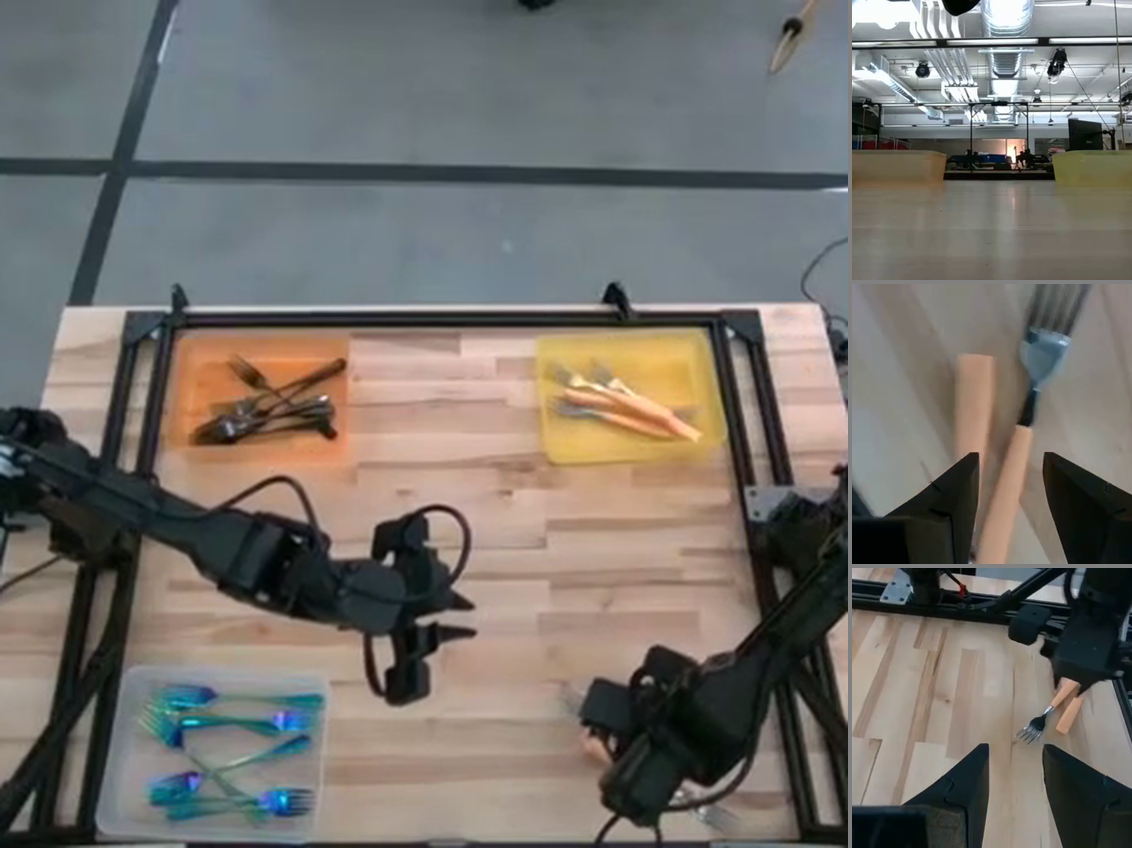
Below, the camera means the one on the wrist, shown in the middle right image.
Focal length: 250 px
Q1. What is the current distance between the fingertips and the orange-handled forks @ x=1010, y=478?
1: 1 centimeter 2: 10 centimeters 3: 2 centimeters 4: 5 centimeters
A1. 4

